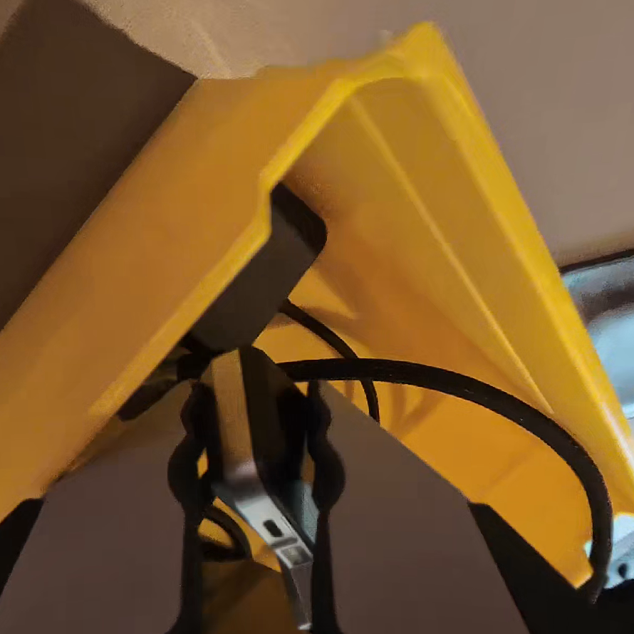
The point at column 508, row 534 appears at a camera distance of 3.4 in.
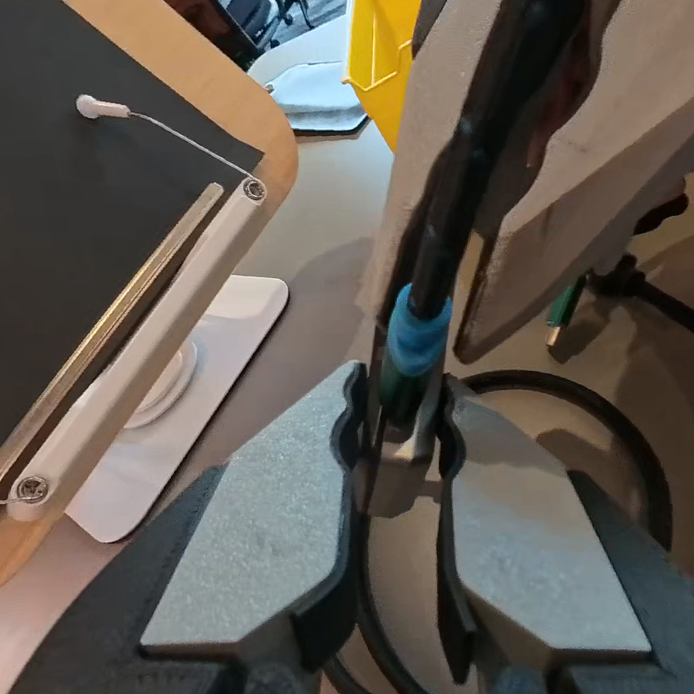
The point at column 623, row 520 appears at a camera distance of 2.9 in.
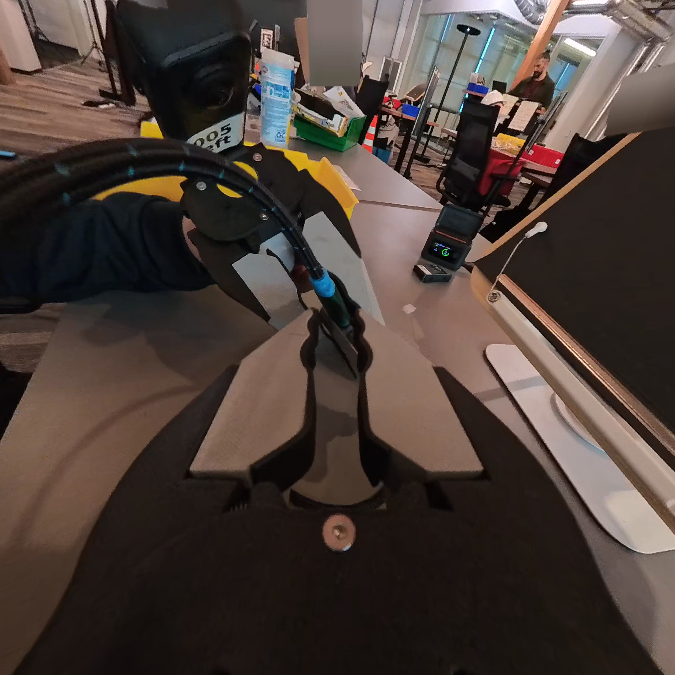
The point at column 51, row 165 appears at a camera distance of 1.9 in.
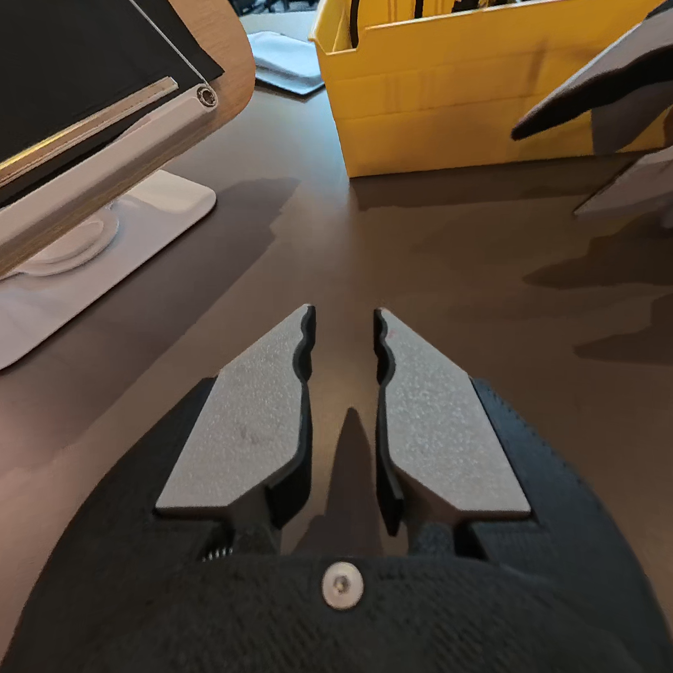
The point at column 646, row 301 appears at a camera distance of 7.5 in.
